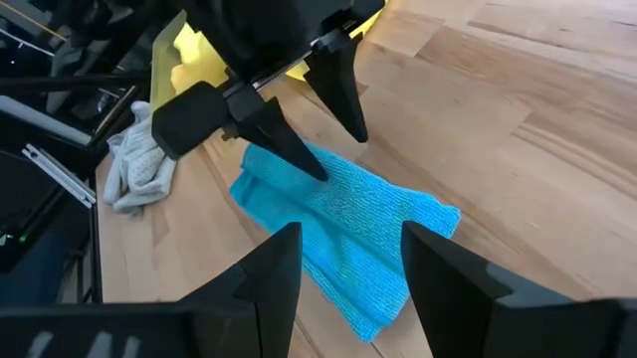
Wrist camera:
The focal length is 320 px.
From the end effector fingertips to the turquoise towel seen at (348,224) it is 5 inches.
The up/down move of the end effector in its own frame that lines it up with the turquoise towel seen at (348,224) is 2 inches down.
